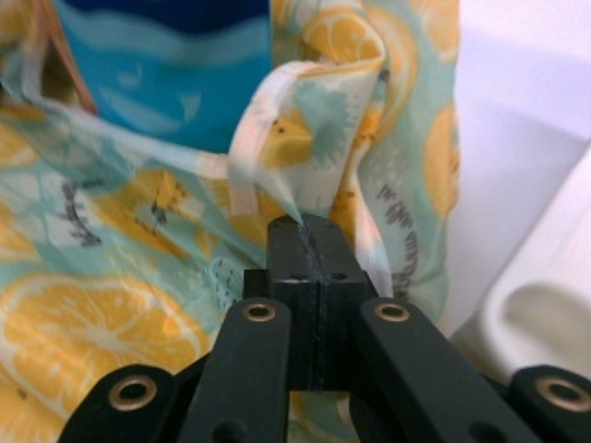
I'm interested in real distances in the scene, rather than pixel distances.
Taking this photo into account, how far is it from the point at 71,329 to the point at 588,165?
0.21 meters

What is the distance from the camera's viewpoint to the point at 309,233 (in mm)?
101

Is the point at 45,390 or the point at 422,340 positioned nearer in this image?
the point at 422,340

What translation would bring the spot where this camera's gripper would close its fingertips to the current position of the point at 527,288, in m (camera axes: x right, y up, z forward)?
(0.084, -0.018, 0.040)

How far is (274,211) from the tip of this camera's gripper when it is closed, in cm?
1.2

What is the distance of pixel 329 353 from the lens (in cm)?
8.1

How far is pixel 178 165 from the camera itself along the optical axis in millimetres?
125

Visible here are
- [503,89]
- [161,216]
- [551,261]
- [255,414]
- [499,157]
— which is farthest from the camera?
[503,89]

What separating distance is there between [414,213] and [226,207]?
0.177ft

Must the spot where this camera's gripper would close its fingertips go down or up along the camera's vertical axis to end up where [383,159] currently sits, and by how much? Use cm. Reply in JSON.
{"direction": "up", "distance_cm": 2.2}

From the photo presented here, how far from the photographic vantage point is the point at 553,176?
0.19 metres

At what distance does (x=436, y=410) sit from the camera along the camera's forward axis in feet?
0.17

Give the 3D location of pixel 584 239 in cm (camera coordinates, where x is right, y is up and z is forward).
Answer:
(11.4, -0.7, 16.7)

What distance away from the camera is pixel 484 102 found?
0.722 feet

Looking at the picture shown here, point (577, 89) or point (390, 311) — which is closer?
point (390, 311)

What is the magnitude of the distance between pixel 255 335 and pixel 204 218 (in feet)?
0.23

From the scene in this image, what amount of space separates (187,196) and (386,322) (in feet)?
0.27

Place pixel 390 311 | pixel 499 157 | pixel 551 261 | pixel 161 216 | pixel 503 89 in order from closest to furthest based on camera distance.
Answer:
pixel 390 311 < pixel 161 216 < pixel 551 261 < pixel 499 157 < pixel 503 89

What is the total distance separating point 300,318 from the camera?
0.08 metres

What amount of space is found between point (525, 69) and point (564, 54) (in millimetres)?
31

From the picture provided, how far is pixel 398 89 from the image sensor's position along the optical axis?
99 millimetres

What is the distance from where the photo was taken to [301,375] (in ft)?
0.27

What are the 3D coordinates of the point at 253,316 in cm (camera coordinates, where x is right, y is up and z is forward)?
(-0.8, -1.7, 7.2)

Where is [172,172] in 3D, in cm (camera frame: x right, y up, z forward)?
(-4.0, 1.6, 12.7)

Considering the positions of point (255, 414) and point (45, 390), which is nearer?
point (255, 414)

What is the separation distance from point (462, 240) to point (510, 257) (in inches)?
0.73

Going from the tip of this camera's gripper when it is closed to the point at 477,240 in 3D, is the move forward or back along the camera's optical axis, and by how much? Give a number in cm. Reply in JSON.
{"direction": "forward", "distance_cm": 5.4}
